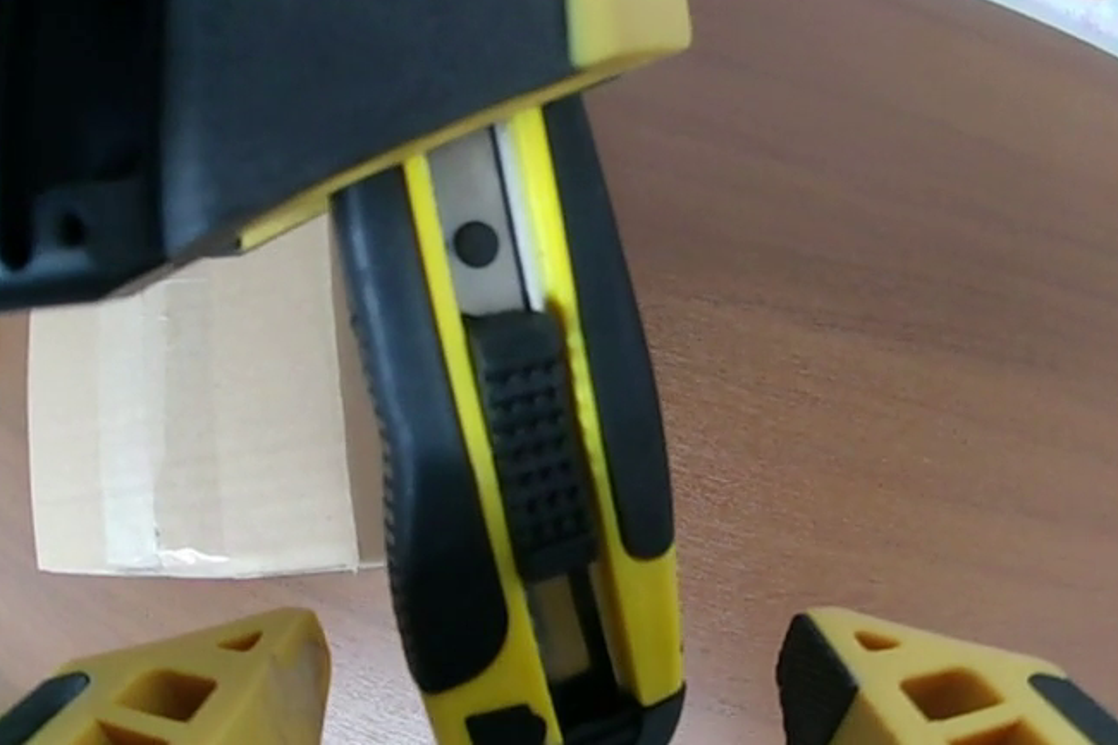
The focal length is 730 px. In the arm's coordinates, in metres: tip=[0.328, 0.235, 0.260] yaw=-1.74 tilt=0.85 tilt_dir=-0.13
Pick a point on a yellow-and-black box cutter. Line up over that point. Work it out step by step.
Yellow-and-black box cutter: pixel (508, 439)
Going straight down, the gripper lands at: (585, 638)
Error right in the picture ≈ -0.008 m
Error up in the picture ≈ 0.025 m
Picture right, in the arm's axes = (cos(yaw), sin(yaw)) = (cos(-1.74), sin(-1.74)) = (-0.168, -0.986)
Picture up, in the arm's axes = (-sin(yaw), cos(yaw)) = (0.986, -0.168)
Move = error right * picture right + error up * picture up = -0.008 * (-0.168, -0.986) + 0.025 * (0.986, -0.168) = (0.026, 0.004) m
New position = tip + move = (0.328, 0.235) + (0.026, 0.004) = (0.354, 0.239) m
Length of the move = sqrt(0.026^2 + 0.004^2) = 0.026 m
Lined up before the move (within 0.02 m)? 0.026 >= 0.02, so no
